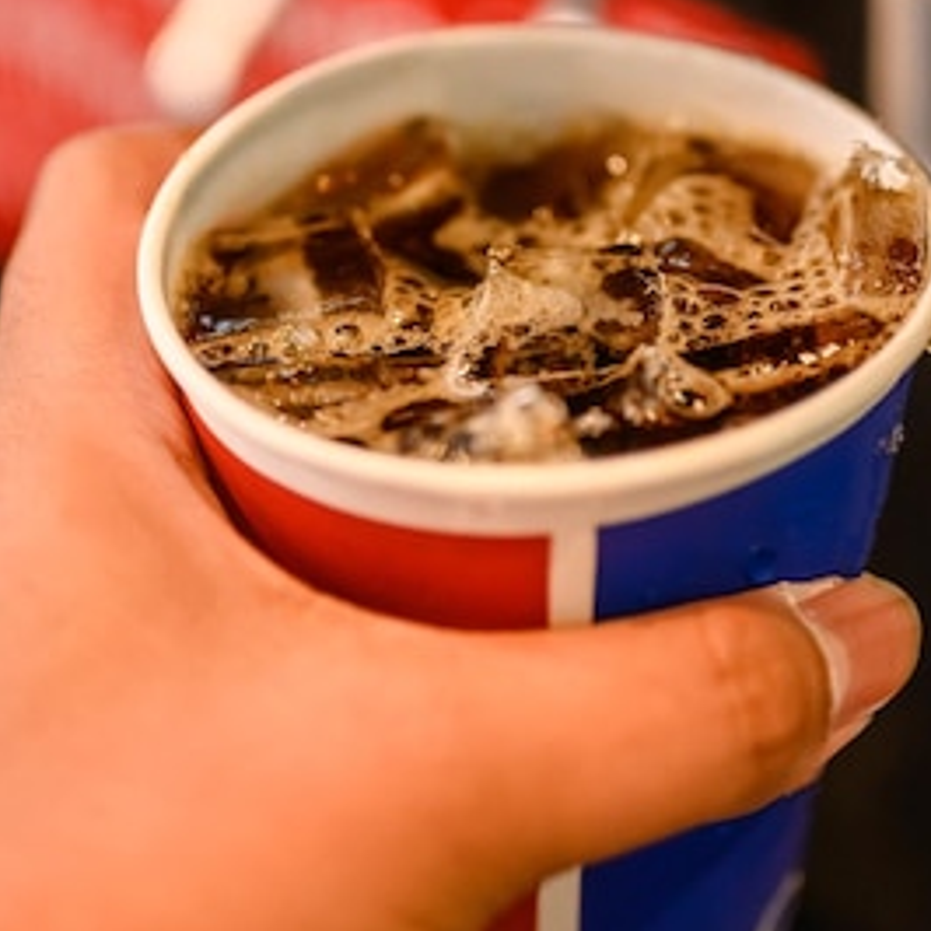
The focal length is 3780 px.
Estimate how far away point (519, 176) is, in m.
0.429
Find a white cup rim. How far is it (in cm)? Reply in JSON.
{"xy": [537, 89], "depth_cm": 42.9}
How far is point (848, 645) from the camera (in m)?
0.384
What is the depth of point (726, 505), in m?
0.370
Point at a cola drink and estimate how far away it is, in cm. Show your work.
Location: (558, 285)
Opposite edges: (180, 320), (922, 257)
Size in pixels = √((922 − 180)² + (320 − 257)²) = 745 px
Actual size ≈ 8.0 cm
Distance = focal length × actual size ÷ size in pixels = 3780 × 8.0 ÷ 745 = 40.6 cm
